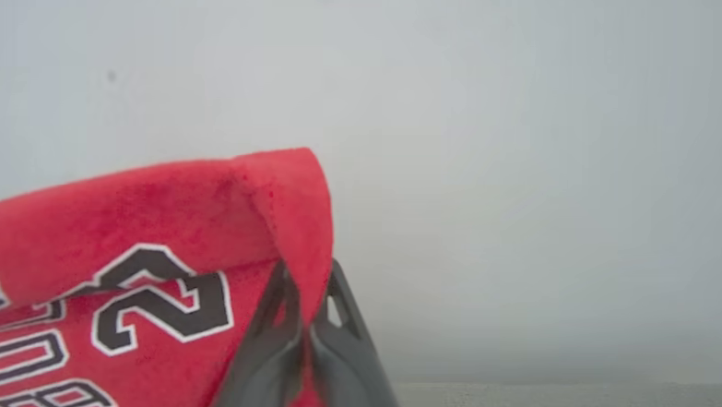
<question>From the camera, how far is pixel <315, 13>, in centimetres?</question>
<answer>The camera is 34.4 cm from pixel <315, 13>.</answer>
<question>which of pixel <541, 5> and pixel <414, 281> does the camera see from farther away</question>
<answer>The more distant is pixel <414, 281>.</answer>
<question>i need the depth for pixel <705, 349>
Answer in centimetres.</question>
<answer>It's about 49.6 cm away.</answer>
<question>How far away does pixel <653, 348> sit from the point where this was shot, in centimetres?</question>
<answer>Roughly 50.1 cm from the viewpoint.</answer>
